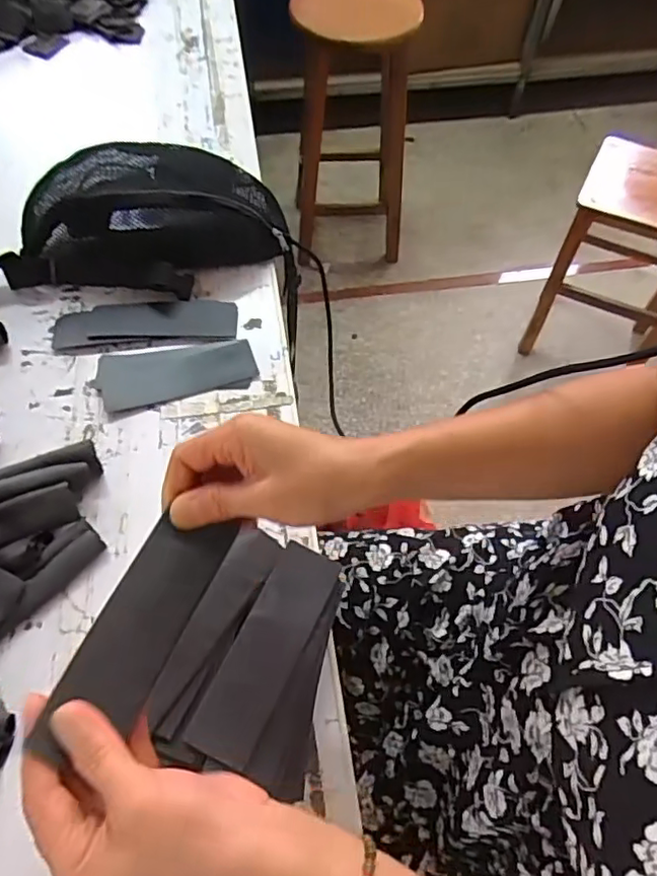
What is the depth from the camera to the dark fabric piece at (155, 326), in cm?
61.5
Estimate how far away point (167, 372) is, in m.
0.582
